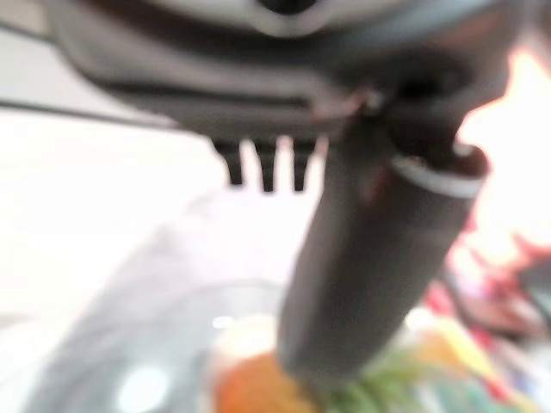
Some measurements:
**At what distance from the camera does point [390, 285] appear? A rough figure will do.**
7 centimetres

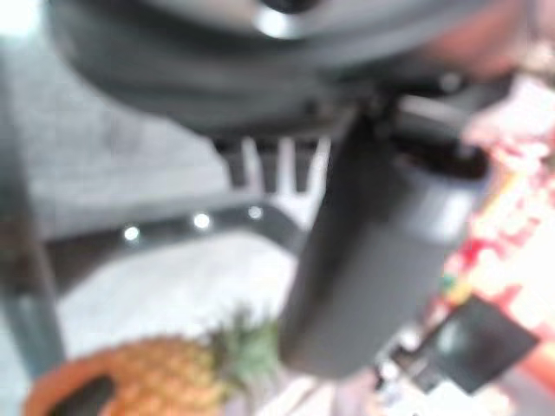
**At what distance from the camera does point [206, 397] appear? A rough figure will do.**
16 centimetres

